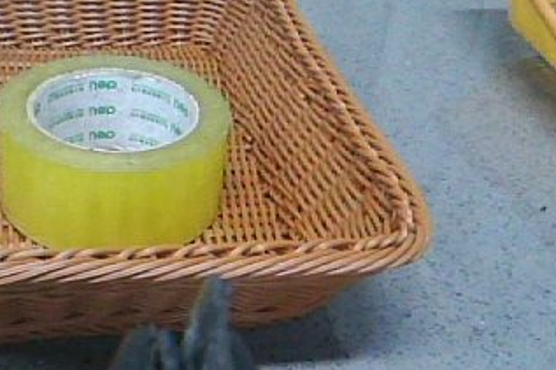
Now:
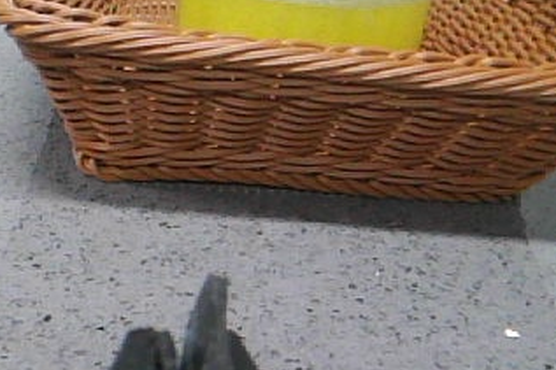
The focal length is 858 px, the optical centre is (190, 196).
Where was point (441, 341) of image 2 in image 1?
out of view
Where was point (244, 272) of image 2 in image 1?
out of view
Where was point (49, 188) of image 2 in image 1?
out of view
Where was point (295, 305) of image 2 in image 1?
out of view
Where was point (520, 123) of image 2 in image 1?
[295, 284]
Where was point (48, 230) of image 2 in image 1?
out of view
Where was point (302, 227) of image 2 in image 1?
out of view
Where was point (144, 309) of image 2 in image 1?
out of view
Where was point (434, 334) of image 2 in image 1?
out of view
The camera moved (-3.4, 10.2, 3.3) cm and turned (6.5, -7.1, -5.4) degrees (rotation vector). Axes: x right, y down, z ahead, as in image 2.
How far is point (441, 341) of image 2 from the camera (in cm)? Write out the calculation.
In image 1: out of view, so can't triangulate
Depth ≈ 25.2 cm
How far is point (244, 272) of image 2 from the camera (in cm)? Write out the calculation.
In image 1: out of view, so can't triangulate
Depth ≈ 27.4 cm
